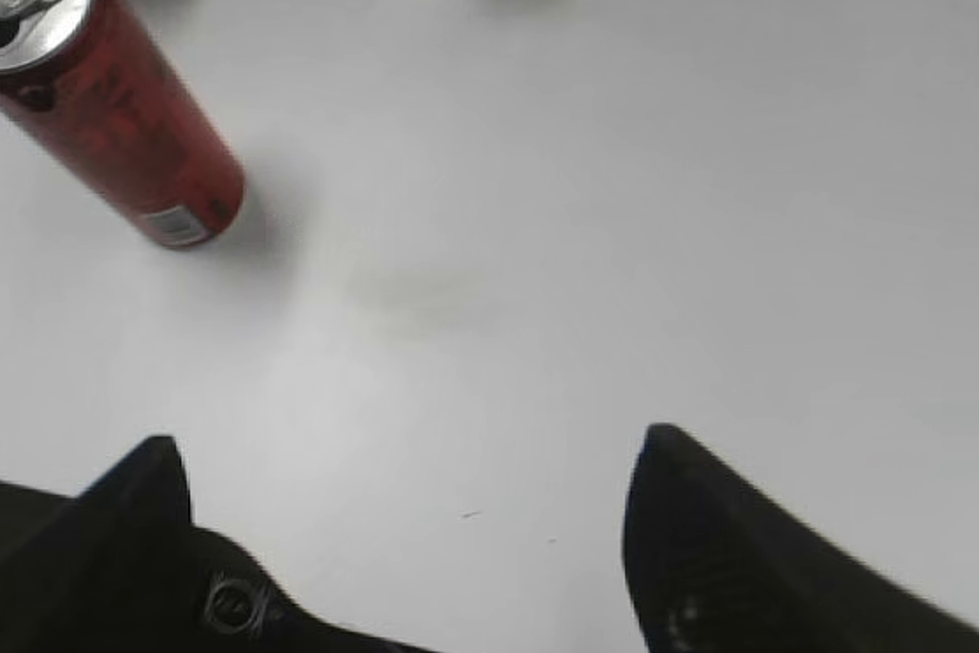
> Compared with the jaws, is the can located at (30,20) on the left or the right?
left
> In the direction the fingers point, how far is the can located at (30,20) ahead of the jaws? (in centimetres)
17.0 cm
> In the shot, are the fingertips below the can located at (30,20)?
yes
